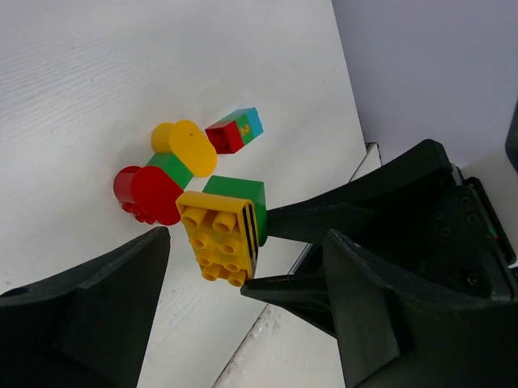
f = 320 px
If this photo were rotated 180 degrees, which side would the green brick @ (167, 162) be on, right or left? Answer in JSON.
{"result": "right"}
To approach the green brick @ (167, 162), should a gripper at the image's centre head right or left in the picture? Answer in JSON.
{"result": "left"}
